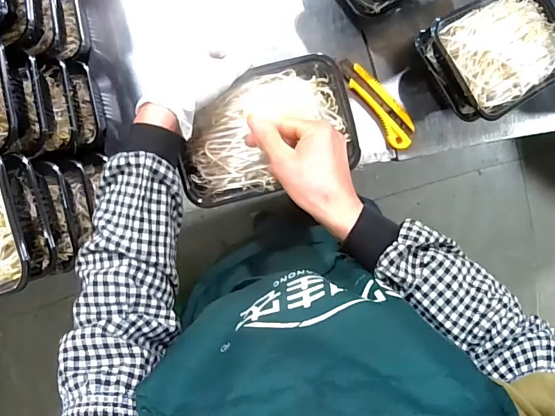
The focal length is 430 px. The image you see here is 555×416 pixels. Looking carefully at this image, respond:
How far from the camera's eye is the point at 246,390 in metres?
0.241

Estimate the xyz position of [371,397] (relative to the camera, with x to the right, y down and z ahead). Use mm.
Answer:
(53, 101, 214)

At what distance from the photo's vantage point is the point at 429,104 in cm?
56.8

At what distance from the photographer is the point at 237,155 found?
0.444 meters

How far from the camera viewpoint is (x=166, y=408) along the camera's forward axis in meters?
0.250

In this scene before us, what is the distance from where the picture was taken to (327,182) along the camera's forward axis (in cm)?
35.9

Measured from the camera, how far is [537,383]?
262 mm

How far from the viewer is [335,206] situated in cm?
35.6

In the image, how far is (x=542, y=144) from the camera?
4.485 feet

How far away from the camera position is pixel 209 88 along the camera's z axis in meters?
0.387
